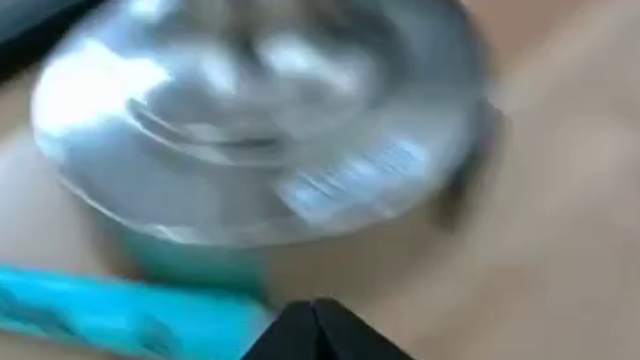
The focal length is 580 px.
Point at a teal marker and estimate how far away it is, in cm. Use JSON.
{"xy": [190, 328], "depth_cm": 13.4}
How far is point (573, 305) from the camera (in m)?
0.138
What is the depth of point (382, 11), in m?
0.156
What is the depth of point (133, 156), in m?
0.142
